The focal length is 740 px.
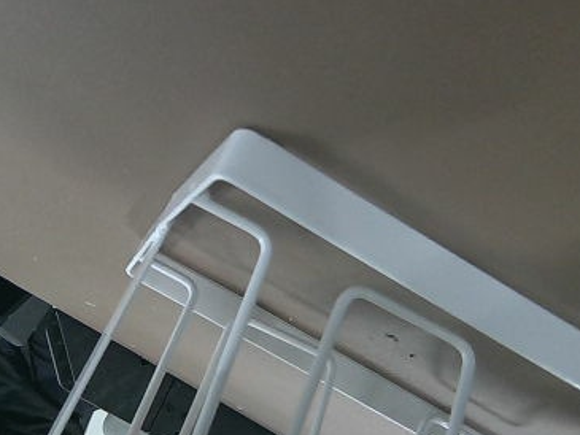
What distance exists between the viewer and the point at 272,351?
298mm

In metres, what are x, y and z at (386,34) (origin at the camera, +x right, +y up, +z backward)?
(0.016, 0.031, -0.129)

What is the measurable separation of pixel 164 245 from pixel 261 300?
4.5 centimetres

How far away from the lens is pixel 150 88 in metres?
0.179

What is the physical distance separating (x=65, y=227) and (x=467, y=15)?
242mm

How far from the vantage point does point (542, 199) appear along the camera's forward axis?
153 mm

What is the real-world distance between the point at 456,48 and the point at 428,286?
74 millimetres

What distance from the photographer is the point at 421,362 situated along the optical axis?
276mm

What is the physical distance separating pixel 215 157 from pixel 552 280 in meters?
0.086

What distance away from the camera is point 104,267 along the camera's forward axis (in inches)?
13.88

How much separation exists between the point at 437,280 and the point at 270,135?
0.054m

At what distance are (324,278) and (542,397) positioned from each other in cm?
8.4

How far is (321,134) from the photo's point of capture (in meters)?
0.165

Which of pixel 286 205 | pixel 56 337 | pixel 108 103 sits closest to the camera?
pixel 286 205

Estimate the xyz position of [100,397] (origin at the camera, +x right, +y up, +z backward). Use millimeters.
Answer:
(-139, -133, -531)

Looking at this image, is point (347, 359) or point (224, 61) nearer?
point (224, 61)

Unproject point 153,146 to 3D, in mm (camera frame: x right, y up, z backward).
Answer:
(-39, 20, -208)

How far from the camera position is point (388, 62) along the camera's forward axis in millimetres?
135

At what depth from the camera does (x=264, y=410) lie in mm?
516

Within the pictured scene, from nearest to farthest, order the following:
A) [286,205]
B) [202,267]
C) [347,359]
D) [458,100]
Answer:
1. [458,100]
2. [286,205]
3. [202,267]
4. [347,359]

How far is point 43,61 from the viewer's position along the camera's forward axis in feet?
0.621

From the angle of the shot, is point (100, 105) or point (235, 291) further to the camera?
point (235, 291)

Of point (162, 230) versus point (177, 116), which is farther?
point (162, 230)
